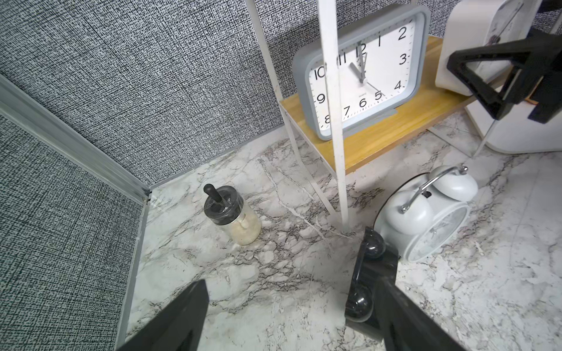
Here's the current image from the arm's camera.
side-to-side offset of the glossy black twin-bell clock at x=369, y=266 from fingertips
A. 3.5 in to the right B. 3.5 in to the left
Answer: A
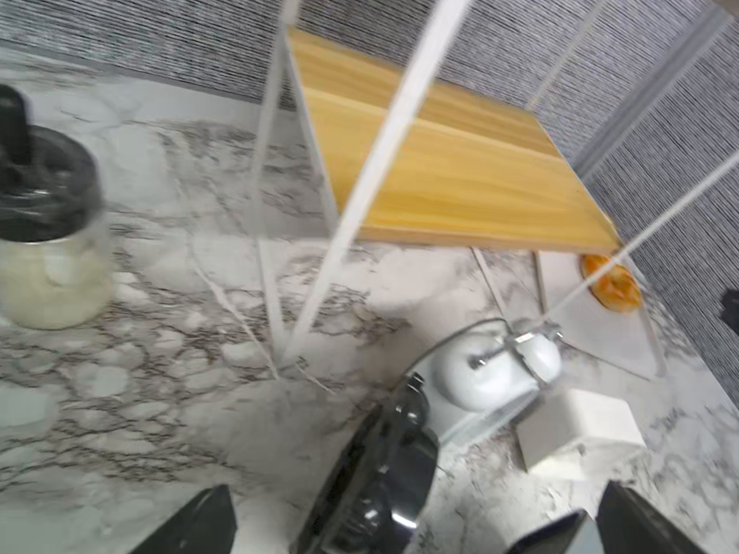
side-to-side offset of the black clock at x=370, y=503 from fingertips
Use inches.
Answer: 0.7 in to the left
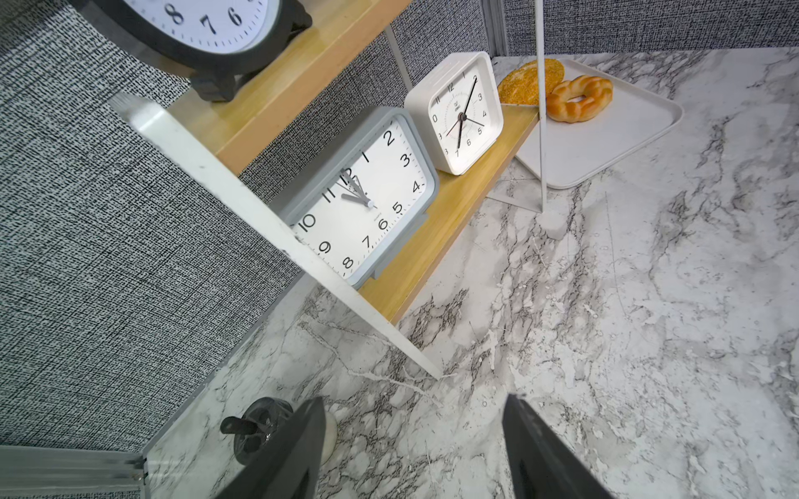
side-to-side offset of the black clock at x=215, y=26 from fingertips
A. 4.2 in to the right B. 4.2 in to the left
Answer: B
